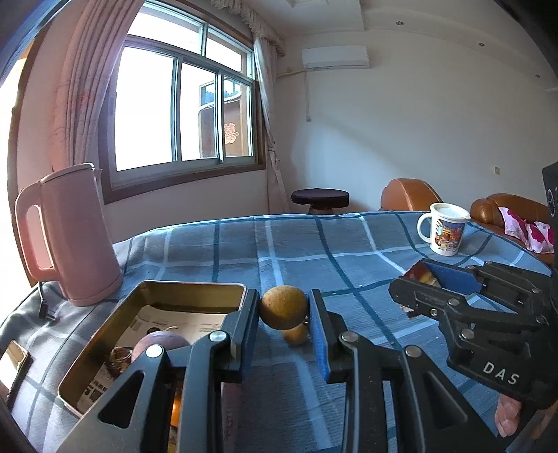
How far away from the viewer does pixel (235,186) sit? ~195.7 centimeters.
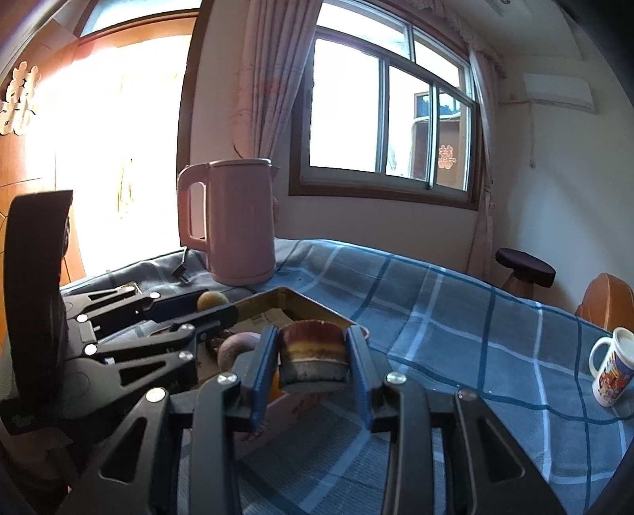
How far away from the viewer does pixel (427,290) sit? ~37.5 centimeters.
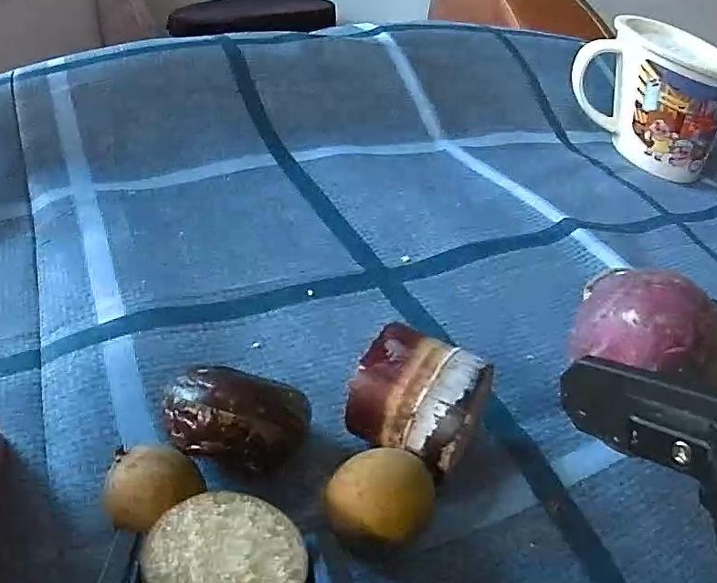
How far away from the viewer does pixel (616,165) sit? ~35.9 centimeters.
